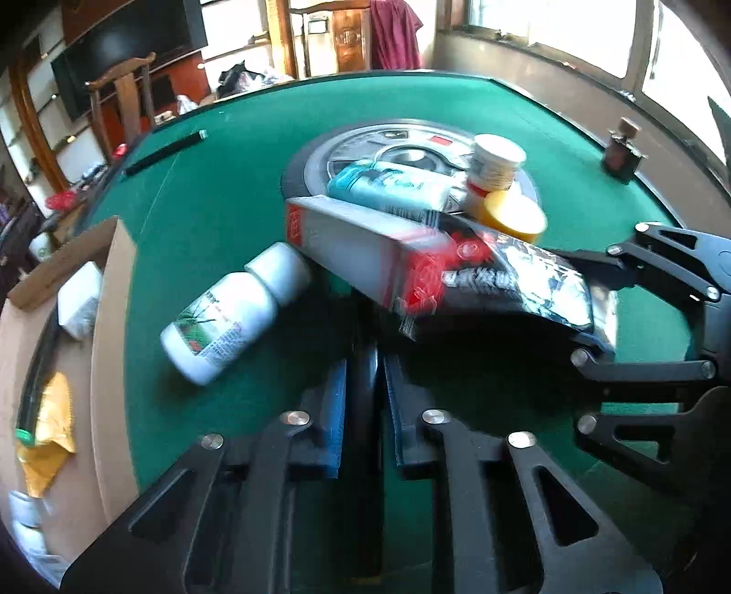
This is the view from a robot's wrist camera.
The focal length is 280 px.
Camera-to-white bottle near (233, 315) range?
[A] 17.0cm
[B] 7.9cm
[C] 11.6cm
C
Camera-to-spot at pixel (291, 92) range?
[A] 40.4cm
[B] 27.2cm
A
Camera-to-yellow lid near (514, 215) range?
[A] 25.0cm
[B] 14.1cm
B
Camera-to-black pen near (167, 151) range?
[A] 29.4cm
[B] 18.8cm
A
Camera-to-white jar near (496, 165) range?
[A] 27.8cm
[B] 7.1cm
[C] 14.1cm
C
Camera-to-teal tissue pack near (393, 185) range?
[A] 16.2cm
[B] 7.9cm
A
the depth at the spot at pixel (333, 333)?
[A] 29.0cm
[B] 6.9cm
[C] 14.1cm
C
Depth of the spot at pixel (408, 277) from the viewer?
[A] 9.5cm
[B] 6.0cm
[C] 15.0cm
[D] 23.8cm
A
